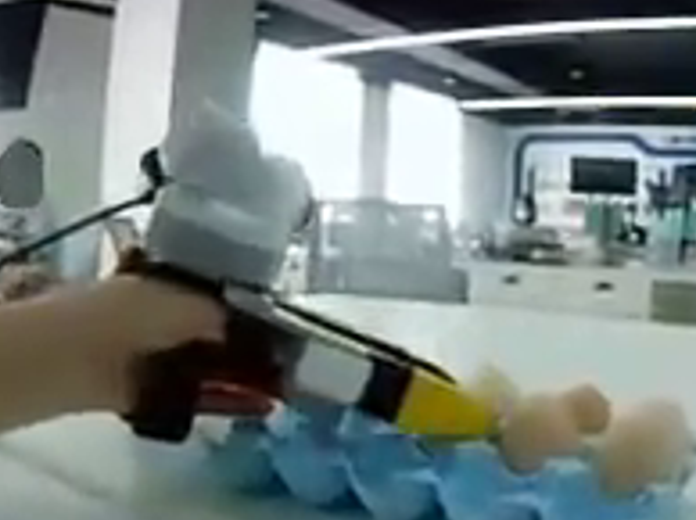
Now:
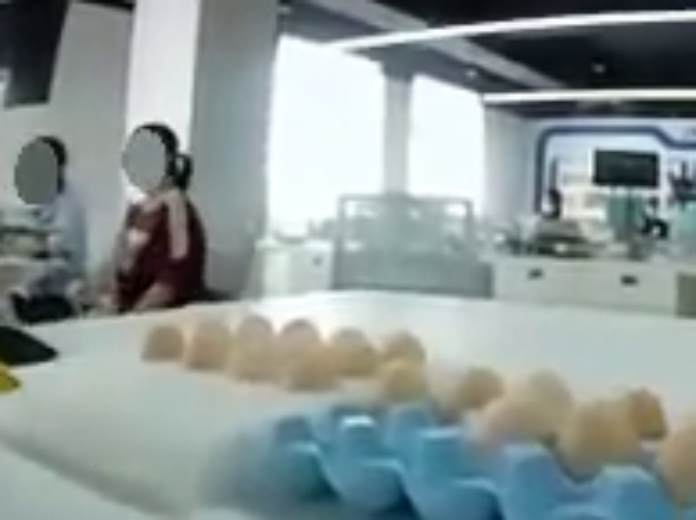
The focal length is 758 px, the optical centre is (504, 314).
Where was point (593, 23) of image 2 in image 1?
[571, 30]
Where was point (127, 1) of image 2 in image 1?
[106, 6]
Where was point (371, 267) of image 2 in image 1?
[346, 272]
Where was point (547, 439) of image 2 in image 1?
[493, 434]
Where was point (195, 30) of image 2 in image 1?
[174, 36]
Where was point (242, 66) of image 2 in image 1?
[220, 72]
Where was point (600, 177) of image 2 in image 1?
[578, 184]
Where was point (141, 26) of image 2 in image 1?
[120, 32]
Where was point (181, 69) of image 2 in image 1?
[159, 75]
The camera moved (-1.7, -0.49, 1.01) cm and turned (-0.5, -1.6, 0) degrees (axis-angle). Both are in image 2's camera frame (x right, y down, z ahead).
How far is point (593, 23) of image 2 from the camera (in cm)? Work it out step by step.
Same point in image 1: (571, 30)
Lens distortion: too large to triangulate
Estimated depth ≈ 512.2 cm
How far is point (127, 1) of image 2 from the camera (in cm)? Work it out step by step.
Same point in image 1: (106, 6)
Lens distortion: too large to triangulate
Estimated depth ≈ 459.9 cm
